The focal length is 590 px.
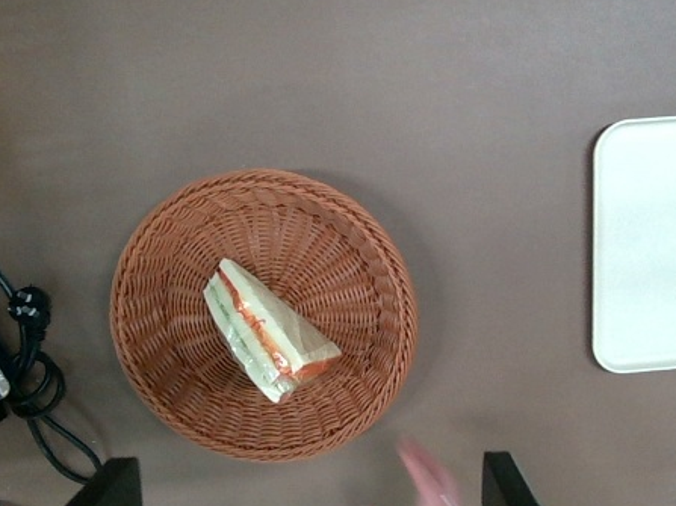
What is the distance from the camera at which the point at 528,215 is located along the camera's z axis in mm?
581

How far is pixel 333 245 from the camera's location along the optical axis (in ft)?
1.927

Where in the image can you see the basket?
(174, 351)

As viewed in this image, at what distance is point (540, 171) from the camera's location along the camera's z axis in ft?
1.875

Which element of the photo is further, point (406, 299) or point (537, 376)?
point (537, 376)

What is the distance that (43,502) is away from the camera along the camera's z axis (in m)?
0.687

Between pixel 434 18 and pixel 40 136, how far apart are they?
399 millimetres

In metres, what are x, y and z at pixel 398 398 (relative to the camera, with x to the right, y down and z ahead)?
(0.066, 0.158, 0.631)

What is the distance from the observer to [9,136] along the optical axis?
0.602 metres

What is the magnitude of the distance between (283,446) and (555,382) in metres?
0.298

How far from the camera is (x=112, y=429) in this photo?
662 mm

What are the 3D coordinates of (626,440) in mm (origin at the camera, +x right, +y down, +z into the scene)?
(324, 210, 625)

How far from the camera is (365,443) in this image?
64.6 centimetres

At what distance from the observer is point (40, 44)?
582 millimetres

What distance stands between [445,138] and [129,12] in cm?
31.9

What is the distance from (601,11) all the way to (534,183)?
6.72 inches

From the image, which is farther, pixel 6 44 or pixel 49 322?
pixel 49 322

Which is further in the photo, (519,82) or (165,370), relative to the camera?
(165,370)
